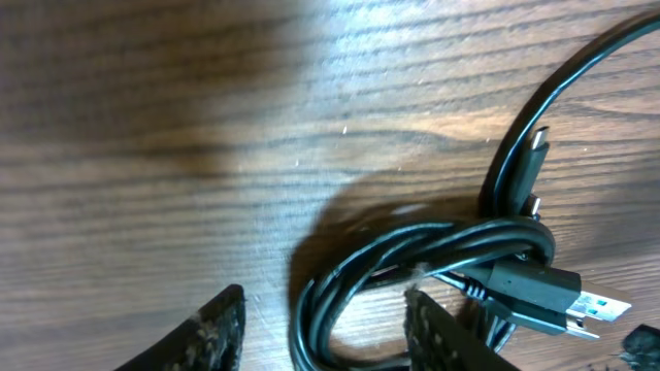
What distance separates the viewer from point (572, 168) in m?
0.14

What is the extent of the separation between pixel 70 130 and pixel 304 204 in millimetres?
75

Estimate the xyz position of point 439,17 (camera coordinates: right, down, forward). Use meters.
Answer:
(0.033, -0.051, 0.101)

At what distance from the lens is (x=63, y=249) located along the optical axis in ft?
0.38

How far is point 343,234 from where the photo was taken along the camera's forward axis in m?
0.13

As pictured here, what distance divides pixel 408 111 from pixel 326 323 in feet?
0.29

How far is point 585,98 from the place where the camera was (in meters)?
0.12

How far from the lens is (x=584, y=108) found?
0.411 feet

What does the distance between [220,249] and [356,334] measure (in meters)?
0.08

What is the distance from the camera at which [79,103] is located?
94 millimetres

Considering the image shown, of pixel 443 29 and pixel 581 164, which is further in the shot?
pixel 581 164

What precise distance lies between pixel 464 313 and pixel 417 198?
79 mm

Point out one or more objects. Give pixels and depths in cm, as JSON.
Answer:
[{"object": "silver-tipped plug", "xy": [578, 303], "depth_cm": 13.2}]

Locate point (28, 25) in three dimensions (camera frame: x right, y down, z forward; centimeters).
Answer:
(-7.7, -4.1, 8.5)

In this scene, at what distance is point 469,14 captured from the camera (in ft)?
0.34

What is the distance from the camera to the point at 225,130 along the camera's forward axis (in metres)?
0.11

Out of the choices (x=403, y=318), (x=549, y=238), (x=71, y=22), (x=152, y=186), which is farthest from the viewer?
(x=403, y=318)

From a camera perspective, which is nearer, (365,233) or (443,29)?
(443,29)
